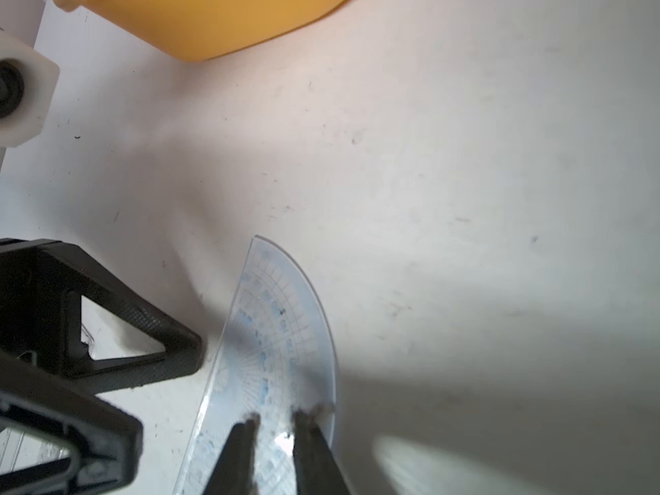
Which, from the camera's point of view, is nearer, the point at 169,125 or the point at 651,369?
the point at 651,369

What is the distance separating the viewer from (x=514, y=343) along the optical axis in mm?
86

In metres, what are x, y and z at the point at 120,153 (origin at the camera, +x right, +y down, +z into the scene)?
(-0.136, -0.057, 0.201)

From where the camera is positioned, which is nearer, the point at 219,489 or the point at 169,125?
the point at 219,489

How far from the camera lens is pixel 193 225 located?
14.9 centimetres

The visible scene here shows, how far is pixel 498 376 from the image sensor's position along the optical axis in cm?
8.6

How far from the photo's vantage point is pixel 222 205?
5.56 inches

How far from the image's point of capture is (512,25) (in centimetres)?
9.7

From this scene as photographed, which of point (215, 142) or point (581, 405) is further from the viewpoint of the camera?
point (215, 142)

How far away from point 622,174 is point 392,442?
77mm

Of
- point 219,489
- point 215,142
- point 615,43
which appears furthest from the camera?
point 215,142

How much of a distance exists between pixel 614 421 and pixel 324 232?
0.249 feet

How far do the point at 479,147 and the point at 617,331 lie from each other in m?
0.046

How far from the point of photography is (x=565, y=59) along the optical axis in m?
0.090

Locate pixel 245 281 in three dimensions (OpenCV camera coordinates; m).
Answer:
(-0.033, 0.012, 0.129)

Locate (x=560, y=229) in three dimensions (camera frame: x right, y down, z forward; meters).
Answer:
(0.049, -0.004, 0.084)

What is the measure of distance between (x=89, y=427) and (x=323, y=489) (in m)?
0.052

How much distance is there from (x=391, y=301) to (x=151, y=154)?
15.6cm

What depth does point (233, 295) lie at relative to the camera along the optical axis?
0.131 m

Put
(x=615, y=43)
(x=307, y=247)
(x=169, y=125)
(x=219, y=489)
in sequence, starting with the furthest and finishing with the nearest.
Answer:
(x=169, y=125), (x=307, y=247), (x=615, y=43), (x=219, y=489)

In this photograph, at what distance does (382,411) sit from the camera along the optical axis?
9.8cm

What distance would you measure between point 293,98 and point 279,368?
93mm

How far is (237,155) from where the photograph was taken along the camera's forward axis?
0.463ft
